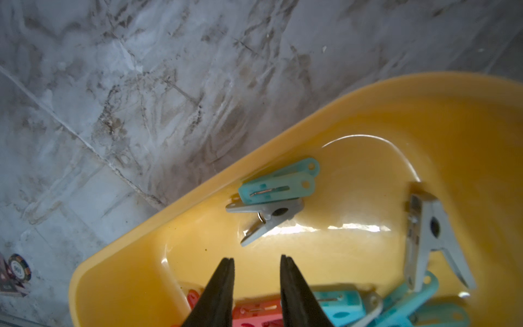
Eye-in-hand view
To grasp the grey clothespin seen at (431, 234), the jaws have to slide right.
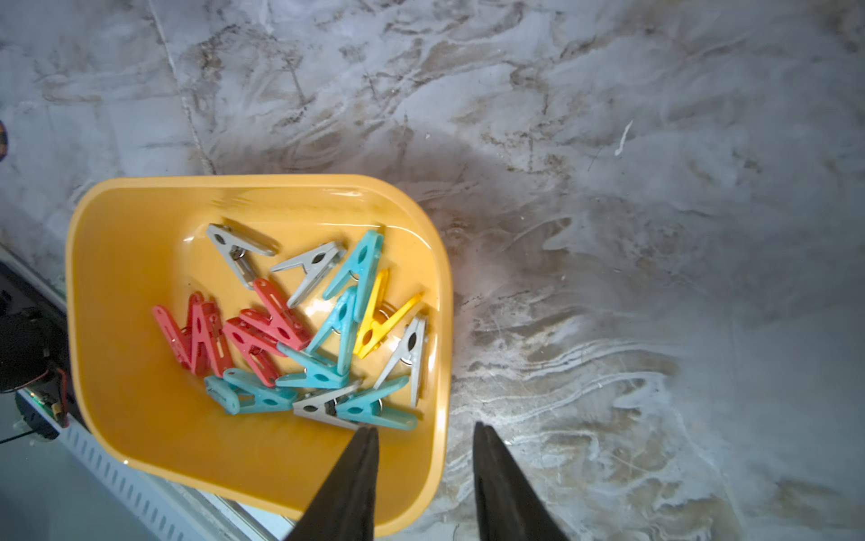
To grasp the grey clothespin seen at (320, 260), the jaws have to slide left.
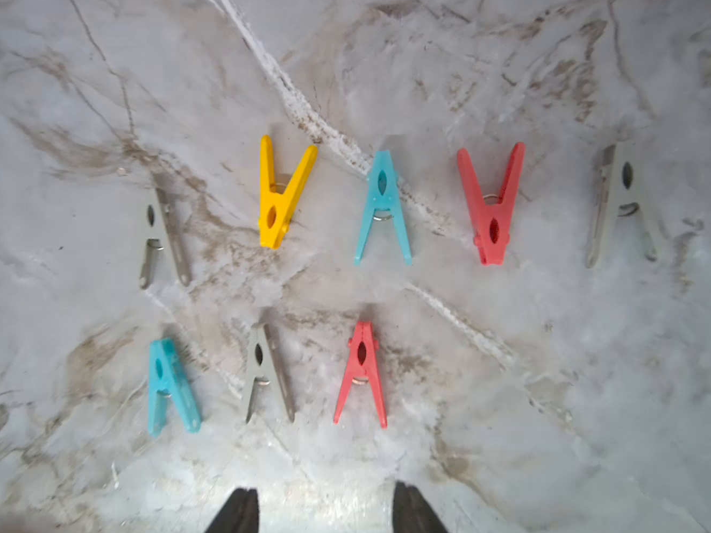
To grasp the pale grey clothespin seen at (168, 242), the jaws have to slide left.
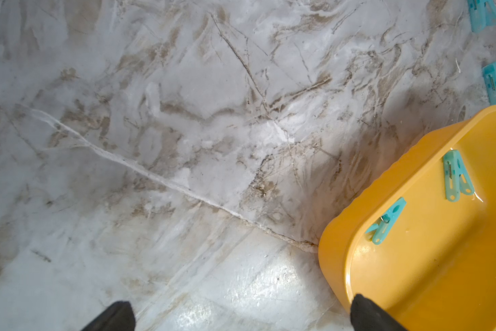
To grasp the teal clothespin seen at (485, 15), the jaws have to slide right.
